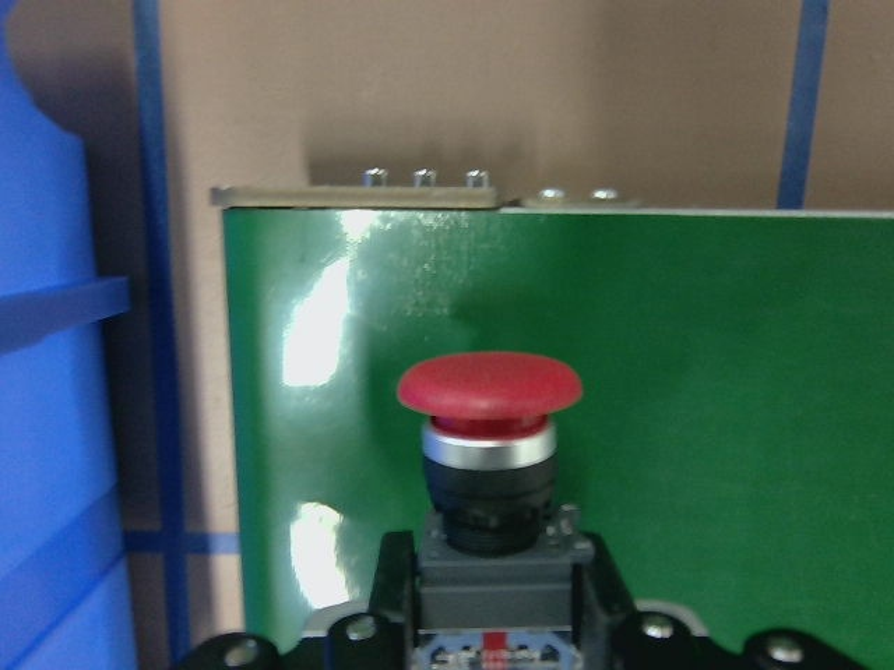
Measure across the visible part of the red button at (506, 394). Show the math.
Actual size ≈ 4.2 cm
Edges: (398, 394), (581, 394)
Size in pixels = 581 - 398 = 183 px
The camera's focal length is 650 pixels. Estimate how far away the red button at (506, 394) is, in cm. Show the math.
Depth = focal length * actual size / size in pixels = 650 * 4.2 / 183 = 14.9 cm
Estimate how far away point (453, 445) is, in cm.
13.8
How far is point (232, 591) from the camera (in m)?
0.281
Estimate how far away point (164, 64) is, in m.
0.238
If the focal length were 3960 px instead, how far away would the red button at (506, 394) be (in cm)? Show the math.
Depth = focal length * actual size / size in pixels = 3960 * 4.2 / 183 = 90.9 cm
